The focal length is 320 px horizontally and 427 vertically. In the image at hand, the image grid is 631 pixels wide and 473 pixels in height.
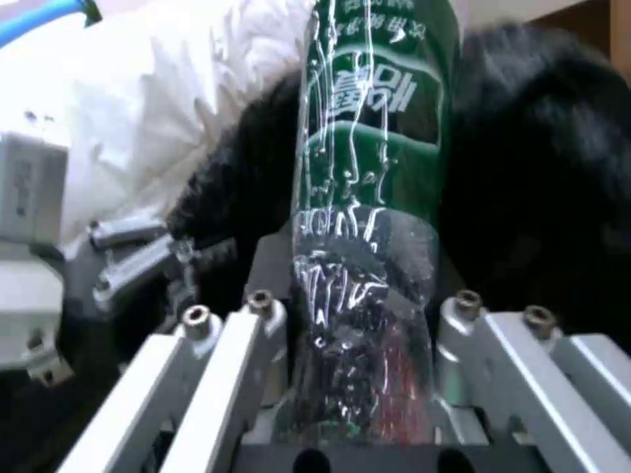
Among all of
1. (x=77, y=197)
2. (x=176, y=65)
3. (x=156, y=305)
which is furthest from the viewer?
(x=176, y=65)

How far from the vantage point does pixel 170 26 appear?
20.69 inches

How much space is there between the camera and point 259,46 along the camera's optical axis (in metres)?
0.625

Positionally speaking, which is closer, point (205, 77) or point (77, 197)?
point (77, 197)

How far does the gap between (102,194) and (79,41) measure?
0.580ft

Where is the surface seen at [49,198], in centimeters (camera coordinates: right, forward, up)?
(-13.5, 16.0, 1.5)

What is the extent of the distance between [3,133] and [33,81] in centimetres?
36.8

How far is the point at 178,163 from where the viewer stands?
0.514 m

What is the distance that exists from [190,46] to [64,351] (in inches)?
18.83

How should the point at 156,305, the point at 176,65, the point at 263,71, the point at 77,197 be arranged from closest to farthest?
the point at 156,305
the point at 77,197
the point at 176,65
the point at 263,71

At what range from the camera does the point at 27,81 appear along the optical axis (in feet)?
1.351

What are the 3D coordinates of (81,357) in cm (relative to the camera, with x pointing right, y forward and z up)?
(-11.8, 15.9, -4.5)

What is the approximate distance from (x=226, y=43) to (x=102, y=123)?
24.0 cm

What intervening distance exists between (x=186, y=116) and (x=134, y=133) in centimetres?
8.3

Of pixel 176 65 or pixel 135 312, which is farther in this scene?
pixel 176 65

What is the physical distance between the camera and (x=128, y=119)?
464 millimetres

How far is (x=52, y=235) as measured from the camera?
0.538 ft

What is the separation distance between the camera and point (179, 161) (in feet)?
1.691

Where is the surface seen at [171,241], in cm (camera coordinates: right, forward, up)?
(-8.8, 19.3, -0.2)

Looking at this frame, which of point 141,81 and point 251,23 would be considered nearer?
point 141,81

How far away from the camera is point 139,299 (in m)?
0.175

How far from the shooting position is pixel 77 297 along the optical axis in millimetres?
161

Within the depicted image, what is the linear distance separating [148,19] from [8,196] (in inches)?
18.21
